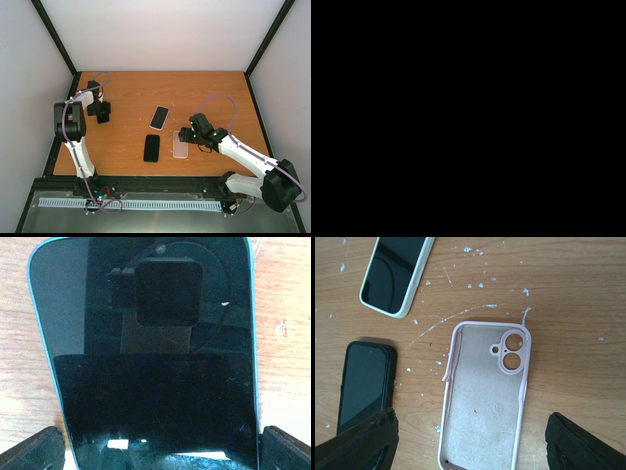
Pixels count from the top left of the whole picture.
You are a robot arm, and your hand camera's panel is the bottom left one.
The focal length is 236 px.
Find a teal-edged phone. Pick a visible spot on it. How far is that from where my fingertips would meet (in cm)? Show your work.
Where the fingertips would meet: pixel (160, 440), depth ≈ 9.5 cm
Teal-edged phone: pixel (148, 330), depth ≈ 8.2 cm
Ahead = object depth - fingertip depth = 8.2 - 9.5 = -1.3 cm
Right of the fingertips ≈ -0.5 cm
Down from the fingertips ≈ -4.3 cm
Total distance = √(ahead² + right² + down²) = √((-1.3)² + (-0.5)² + (-4.3)²) = 4.5 cm
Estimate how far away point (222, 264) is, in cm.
7.6
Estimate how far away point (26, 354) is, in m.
0.090
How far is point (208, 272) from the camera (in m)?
0.077
